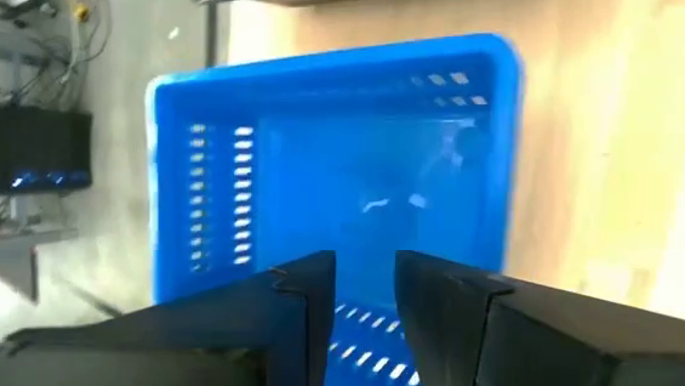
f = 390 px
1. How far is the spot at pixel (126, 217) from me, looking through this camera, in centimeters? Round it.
Depth: 180 cm.
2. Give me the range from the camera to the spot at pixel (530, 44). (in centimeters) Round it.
Around 27 cm.
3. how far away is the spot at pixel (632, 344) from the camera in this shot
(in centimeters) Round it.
Roughly 4 cm.
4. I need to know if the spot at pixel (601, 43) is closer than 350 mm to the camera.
yes
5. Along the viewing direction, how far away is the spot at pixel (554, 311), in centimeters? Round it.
I'd estimate 6 cm.
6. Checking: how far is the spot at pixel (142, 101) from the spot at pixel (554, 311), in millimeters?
Best guess: 1871 mm.
